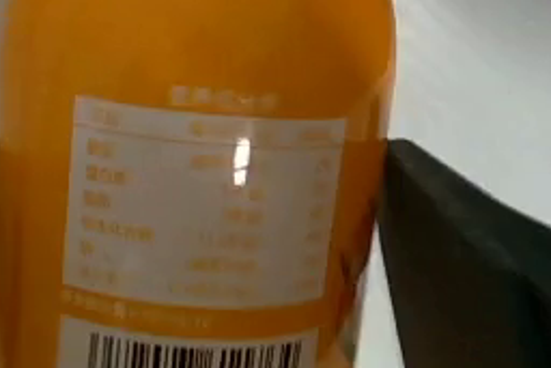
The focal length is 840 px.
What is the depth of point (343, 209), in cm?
12.2
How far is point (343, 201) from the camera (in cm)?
12.2
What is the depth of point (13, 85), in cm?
12.5
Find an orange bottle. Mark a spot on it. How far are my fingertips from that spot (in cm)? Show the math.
Where the fingertips would meet: pixel (179, 155), depth ≈ 14.9 cm
Orange bottle: pixel (196, 11), depth ≈ 11.2 cm
Ahead = object depth - fingertip depth = 11.2 - 14.9 = -3.7 cm
Right of the fingertips ≈ 0.4 cm
Down from the fingertips ≈ -2.3 cm
Distance = √(ahead² + right² + down²) = √((-3.7)² + 0.4² + (-2.3)²) = 4.4 cm
